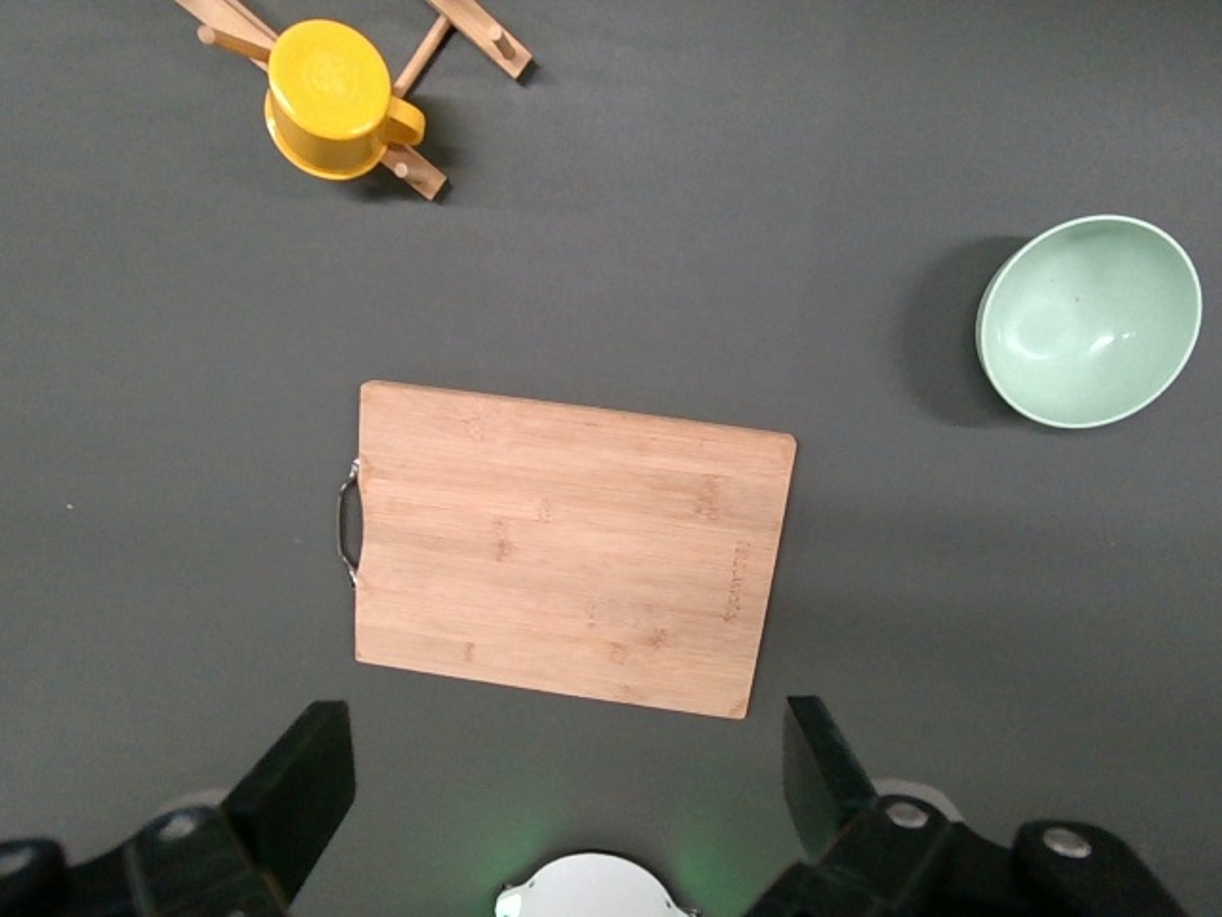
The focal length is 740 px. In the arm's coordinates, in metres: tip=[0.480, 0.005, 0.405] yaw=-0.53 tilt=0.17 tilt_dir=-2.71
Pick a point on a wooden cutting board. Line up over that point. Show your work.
Wooden cutting board: at (562, 549)
Where the gripper would land: (652, 430)
Offset right in the picture ≈ -0.072 m
Offset up in the picture ≈ -0.093 m
Picture right, in the arm's axes = (cos(yaw), sin(yaw)) = (cos(-0.53), sin(-0.53)) = (0.863, -0.506)
Picture up, in the arm's axes = (-sin(yaw), cos(yaw)) = (0.506, 0.863)
Move = offset right * picture right + offset up * picture up = -0.072 * (0.863, -0.506) + (-0.093) * (0.506, 0.863) = (-0.109, -0.044) m
Target = tip + move = (0.480, 0.005) + (-0.109, -0.044) = (0.371, -0.039) m
Distance to move = sqrt((-0.109)^2 + (-0.044)^2) = 0.118 m
Already lined up (within 0.02 m)? 0.118 >= 0.02, so no
